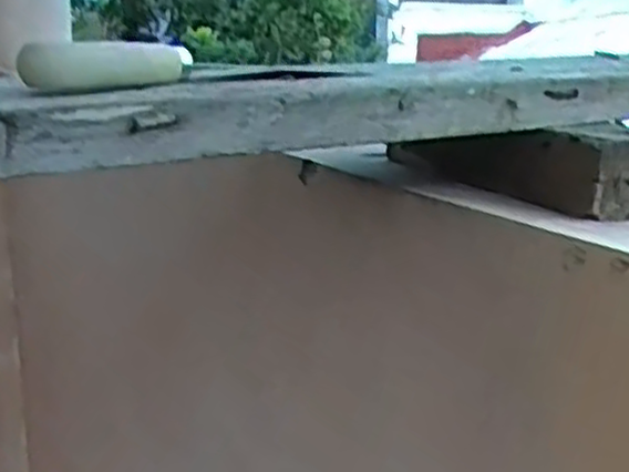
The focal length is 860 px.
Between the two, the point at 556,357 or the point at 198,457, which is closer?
the point at 556,357

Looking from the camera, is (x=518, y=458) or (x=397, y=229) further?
(x=397, y=229)

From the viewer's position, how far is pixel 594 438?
0.45m

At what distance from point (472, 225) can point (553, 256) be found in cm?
6.7

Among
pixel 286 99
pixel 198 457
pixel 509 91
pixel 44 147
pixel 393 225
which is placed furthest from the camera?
pixel 198 457

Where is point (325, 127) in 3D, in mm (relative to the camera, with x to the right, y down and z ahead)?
(5, -53, 427)

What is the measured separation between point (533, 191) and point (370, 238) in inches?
5.21

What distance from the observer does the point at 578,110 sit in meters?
0.51

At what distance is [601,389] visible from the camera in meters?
0.44

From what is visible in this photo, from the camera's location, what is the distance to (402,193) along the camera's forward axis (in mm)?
549

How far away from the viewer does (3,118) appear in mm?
357

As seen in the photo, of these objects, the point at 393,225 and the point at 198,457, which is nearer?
the point at 393,225

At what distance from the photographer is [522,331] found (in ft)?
1.56

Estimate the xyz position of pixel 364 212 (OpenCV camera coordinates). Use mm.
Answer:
(35, -16, 594)

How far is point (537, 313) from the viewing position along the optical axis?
1.505 feet

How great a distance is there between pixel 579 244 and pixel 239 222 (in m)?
0.50

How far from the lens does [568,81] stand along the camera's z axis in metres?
0.50

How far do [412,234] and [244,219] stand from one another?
0.36m

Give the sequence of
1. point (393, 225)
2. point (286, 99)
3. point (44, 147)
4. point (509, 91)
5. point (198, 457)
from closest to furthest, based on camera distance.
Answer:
1. point (44, 147)
2. point (286, 99)
3. point (509, 91)
4. point (393, 225)
5. point (198, 457)

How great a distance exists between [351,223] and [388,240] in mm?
47

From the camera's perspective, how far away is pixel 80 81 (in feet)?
1.34

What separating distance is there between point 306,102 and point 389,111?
0.05 m

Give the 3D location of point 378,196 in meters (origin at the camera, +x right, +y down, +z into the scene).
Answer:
(0.042, -0.026, 0.575)
